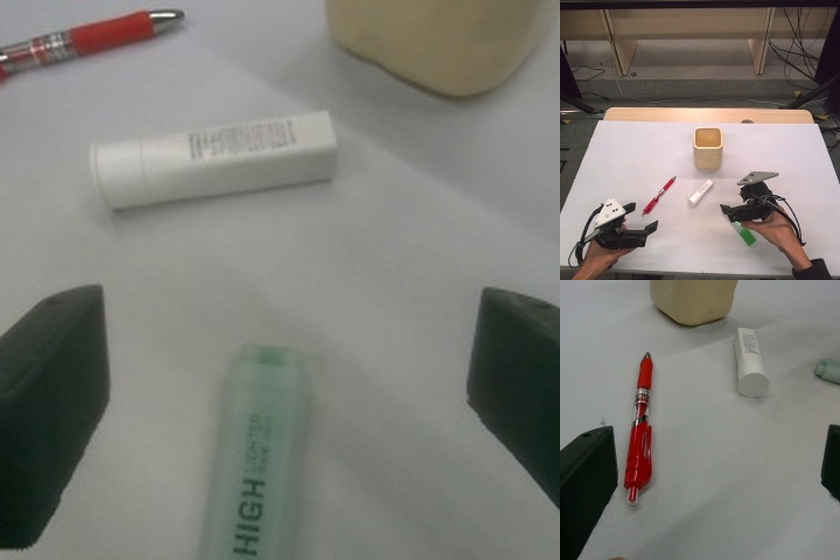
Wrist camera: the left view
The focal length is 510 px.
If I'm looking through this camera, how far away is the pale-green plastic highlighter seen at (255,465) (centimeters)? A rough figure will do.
14 centimeters
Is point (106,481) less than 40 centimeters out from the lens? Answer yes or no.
yes
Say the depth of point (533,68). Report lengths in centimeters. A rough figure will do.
22 centimeters
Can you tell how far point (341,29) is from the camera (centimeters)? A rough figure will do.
22 centimeters
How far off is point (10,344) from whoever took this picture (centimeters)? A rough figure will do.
7 centimeters
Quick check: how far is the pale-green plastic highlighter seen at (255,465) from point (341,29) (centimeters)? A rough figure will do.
18 centimeters
